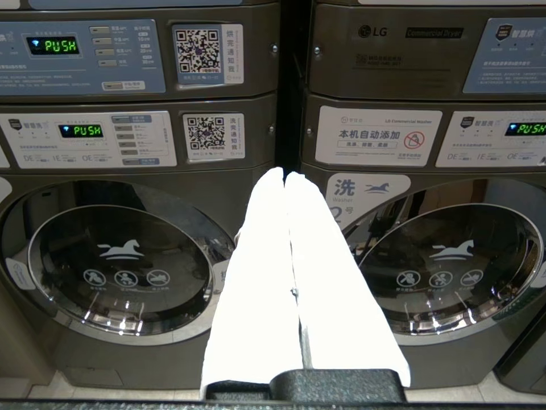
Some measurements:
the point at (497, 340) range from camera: 1064 millimeters
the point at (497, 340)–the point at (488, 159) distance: 653 millimeters
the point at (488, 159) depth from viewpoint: 666 millimeters
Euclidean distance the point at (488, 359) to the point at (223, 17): 1178 millimeters
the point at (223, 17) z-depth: 512 millimeters
